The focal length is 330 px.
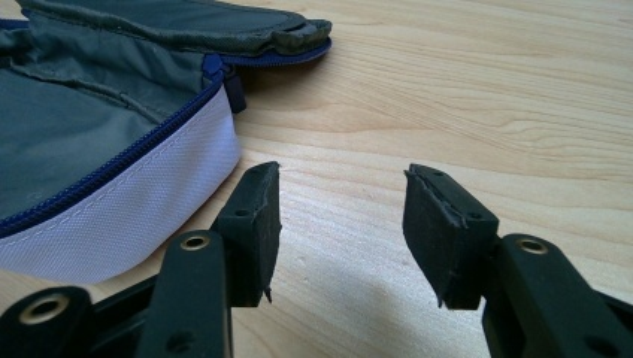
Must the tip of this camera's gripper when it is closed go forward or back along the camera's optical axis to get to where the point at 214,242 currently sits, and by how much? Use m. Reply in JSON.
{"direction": "back", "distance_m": 0.044}

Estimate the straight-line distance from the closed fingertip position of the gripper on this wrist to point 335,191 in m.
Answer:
0.043

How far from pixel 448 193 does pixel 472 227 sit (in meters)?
0.014

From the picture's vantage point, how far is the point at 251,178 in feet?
0.304

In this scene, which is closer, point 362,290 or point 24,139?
point 362,290

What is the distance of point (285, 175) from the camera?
0.163 metres

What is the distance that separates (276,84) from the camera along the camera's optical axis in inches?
8.12

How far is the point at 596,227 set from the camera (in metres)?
0.137

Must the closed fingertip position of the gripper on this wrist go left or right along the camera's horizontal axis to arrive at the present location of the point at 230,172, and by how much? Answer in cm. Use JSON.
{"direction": "left", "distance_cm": 5.0}

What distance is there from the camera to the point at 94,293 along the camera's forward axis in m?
0.124

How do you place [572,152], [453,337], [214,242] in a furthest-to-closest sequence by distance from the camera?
[572,152], [453,337], [214,242]

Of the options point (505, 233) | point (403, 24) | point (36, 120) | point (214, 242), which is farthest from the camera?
point (403, 24)

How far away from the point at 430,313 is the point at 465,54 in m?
0.171

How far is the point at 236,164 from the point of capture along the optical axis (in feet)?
0.558

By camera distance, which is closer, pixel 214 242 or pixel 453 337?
pixel 214 242

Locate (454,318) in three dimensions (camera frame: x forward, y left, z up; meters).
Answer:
(0.120, -0.051, -0.052)

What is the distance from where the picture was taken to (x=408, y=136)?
0.174 metres

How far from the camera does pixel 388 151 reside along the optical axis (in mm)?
168

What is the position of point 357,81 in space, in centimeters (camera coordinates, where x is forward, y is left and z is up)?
(20.3, -2.6, 6.1)

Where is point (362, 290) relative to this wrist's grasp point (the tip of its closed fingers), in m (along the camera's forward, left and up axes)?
(0.015, -0.009, -0.037)

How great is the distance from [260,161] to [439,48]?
14.6 centimetres

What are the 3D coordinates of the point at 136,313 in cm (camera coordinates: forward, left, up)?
(6.5, 3.6, -2.7)

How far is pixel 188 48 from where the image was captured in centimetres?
16.6

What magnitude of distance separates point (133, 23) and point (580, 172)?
244mm

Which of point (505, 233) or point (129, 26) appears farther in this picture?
point (129, 26)

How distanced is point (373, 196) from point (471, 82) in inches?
4.08

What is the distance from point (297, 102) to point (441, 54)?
0.102 metres
